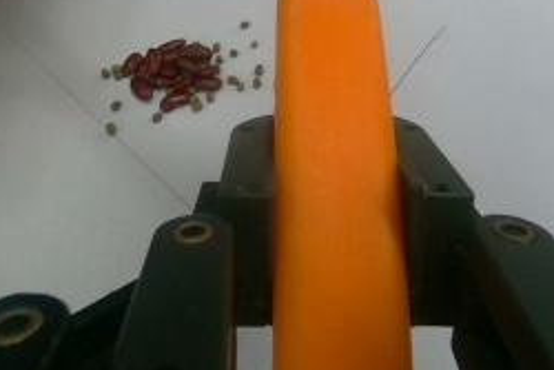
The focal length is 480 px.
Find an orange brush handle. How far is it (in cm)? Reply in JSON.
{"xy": [342, 289], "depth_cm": 7.6}
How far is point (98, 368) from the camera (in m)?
0.062
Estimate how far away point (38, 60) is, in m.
0.257
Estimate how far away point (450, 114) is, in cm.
24.9
